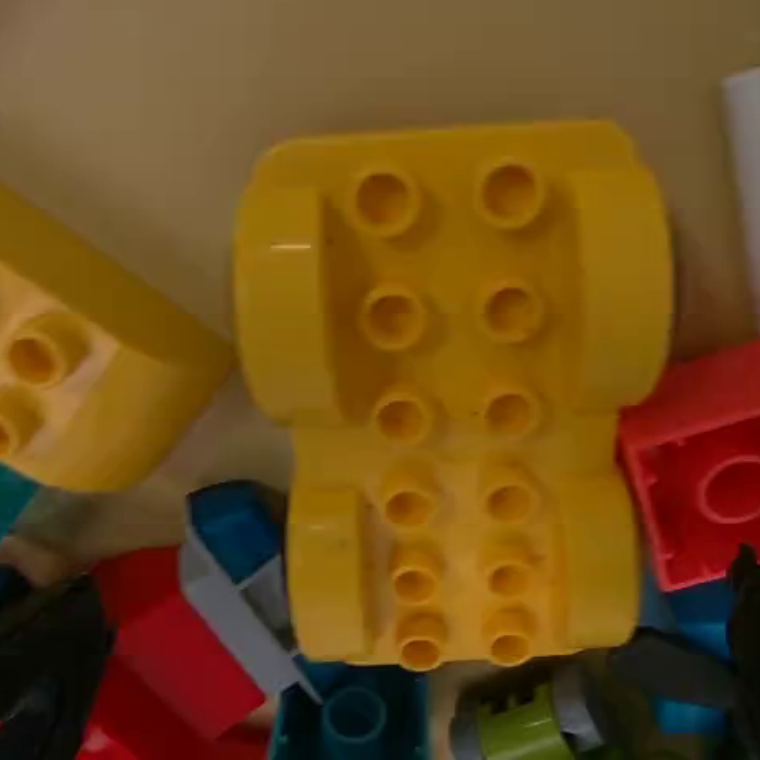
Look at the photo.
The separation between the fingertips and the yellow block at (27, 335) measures 6.9 cm.
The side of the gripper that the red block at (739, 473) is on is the right.
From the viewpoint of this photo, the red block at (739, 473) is 10.8 cm away.
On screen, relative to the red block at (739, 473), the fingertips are lower.
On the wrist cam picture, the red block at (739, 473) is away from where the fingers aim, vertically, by 1.0 cm up.
